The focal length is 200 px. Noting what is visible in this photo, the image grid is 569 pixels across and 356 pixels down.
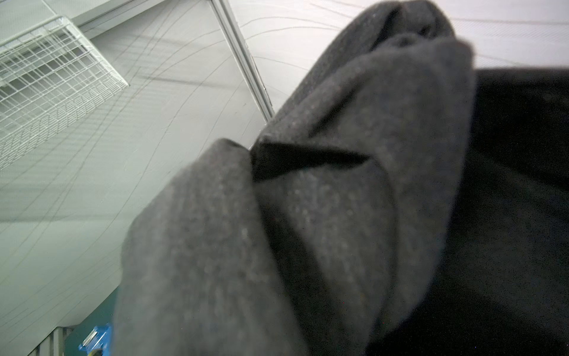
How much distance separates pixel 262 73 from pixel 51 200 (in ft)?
1.733

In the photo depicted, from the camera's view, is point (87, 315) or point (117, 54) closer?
point (117, 54)

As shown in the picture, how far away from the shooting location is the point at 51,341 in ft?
1.560

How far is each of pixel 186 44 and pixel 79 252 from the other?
50.2 centimetres

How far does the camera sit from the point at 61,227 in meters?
0.419

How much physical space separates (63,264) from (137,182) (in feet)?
0.734

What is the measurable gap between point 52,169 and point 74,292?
11.86 inches

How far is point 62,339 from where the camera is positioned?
0.475 meters

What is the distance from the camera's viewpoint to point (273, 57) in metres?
0.471

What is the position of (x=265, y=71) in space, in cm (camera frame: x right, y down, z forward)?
(-5.3, -25.5, 53.4)

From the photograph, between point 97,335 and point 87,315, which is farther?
point 87,315

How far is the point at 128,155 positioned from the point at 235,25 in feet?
1.226

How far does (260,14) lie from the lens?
1.340 ft

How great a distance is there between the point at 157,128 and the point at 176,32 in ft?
0.647

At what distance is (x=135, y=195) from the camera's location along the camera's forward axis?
1.596 feet

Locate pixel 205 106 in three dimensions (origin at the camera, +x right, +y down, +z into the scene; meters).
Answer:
(-0.206, -0.162, 0.516)

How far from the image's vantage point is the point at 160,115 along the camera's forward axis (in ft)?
1.502

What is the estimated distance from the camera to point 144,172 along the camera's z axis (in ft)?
1.578

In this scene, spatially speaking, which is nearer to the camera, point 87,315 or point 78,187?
point 78,187

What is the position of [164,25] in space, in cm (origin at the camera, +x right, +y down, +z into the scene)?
(-24.3, -27.9, 40.0)

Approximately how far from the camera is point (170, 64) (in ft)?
1.423
